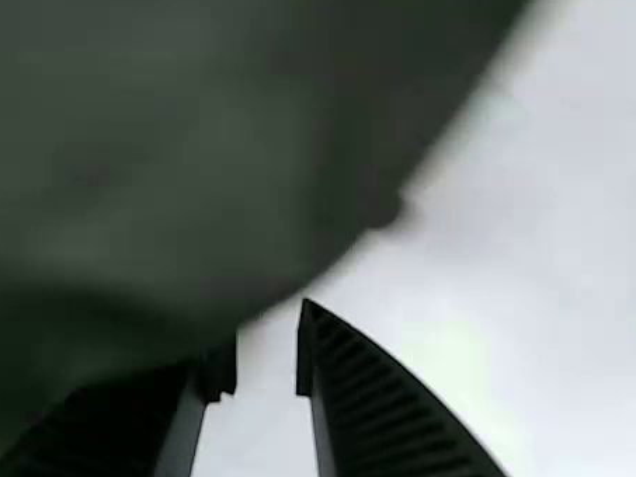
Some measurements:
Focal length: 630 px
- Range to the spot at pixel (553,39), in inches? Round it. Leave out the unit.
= 5
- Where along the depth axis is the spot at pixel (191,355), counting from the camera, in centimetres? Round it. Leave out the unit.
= 12
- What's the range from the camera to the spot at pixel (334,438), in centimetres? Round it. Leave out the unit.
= 9
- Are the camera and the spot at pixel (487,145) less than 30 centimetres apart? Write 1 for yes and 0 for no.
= 1
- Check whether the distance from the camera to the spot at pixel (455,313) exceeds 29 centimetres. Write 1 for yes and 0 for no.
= 0
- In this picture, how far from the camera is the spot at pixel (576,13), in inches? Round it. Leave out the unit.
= 5
